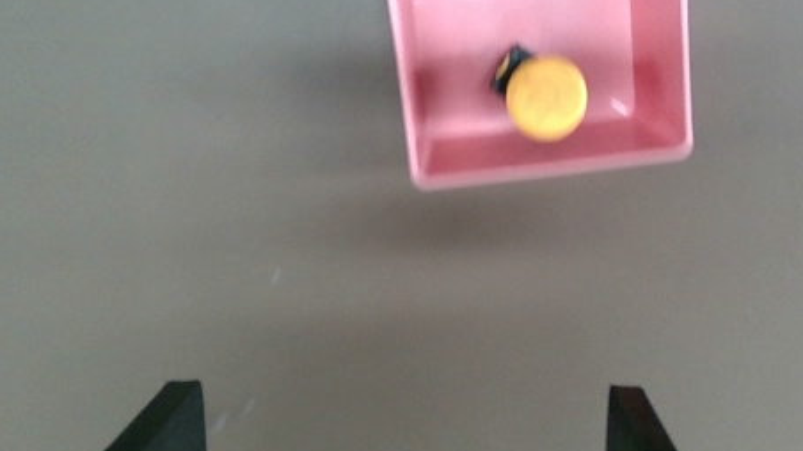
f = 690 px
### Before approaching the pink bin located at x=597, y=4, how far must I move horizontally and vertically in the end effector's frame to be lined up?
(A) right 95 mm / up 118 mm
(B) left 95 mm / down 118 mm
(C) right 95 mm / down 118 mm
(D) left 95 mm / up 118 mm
A

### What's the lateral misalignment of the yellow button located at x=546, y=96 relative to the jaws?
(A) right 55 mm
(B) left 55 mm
A

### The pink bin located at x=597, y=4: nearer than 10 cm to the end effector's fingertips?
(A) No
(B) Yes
A

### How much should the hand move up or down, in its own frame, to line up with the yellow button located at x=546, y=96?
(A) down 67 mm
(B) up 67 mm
B

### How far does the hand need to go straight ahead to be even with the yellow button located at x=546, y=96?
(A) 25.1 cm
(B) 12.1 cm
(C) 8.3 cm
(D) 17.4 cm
D

